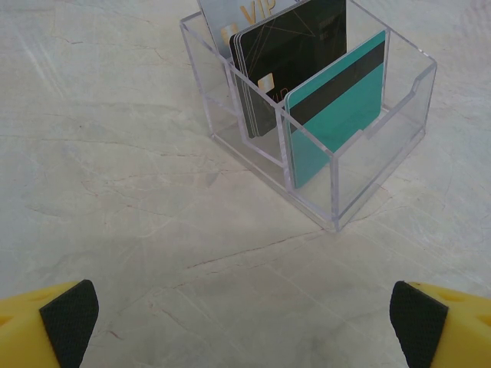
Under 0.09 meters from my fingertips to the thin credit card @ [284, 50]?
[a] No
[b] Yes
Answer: a
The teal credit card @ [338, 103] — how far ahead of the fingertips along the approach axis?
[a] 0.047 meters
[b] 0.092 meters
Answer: b
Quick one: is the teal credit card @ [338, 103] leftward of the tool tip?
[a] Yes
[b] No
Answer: b
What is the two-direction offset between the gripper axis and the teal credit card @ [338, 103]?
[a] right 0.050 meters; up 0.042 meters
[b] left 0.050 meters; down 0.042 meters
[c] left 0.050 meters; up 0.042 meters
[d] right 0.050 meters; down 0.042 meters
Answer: a
